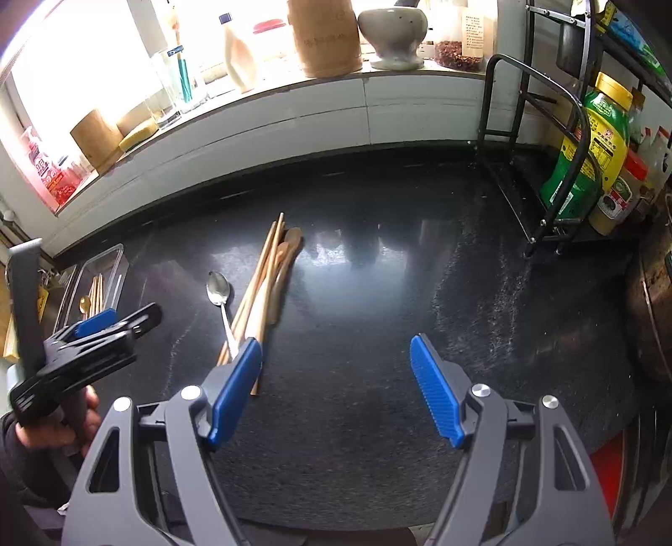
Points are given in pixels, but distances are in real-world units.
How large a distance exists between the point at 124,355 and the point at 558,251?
0.501m

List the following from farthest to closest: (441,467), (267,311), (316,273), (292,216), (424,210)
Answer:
(292,216)
(424,210)
(316,273)
(267,311)
(441,467)

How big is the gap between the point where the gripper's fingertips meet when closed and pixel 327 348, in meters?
0.153

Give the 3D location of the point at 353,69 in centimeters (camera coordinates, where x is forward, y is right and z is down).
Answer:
(28.6, 2.3, -30.1)

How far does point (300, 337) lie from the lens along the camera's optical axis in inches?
11.30

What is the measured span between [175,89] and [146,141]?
11.1cm

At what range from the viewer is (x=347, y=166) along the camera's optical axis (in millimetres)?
415

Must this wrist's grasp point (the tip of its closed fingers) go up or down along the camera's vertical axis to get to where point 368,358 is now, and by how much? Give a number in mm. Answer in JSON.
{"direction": "down", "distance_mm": 52}

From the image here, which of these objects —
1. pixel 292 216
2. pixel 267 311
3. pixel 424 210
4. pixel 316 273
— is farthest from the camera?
pixel 292 216

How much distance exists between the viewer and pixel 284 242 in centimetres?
35.6

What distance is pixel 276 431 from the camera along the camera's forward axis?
0.234 m

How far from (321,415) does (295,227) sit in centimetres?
25.5

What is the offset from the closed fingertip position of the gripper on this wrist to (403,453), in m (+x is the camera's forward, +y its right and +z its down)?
(0.075, 0.064, 0.139)

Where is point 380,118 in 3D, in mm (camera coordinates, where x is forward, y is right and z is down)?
(352, 68, -251)

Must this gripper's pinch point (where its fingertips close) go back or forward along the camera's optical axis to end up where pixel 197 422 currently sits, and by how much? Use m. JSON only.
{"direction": "back", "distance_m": 0.068}

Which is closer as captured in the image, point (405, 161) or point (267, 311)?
point (267, 311)

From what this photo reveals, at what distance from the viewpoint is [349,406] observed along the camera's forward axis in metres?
0.239

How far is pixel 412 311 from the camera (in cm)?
28.2

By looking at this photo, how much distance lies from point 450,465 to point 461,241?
27.6 centimetres

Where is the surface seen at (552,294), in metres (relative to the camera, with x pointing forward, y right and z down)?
(0.255, 0.286, 0.025)

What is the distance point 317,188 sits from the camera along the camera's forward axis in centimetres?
41.5

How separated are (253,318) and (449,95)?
43.6 centimetres

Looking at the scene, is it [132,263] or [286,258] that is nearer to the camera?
[286,258]

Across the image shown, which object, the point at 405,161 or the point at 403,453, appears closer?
the point at 403,453

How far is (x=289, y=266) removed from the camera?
0.340 metres

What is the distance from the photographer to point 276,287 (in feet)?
1.040

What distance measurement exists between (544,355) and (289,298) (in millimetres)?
325
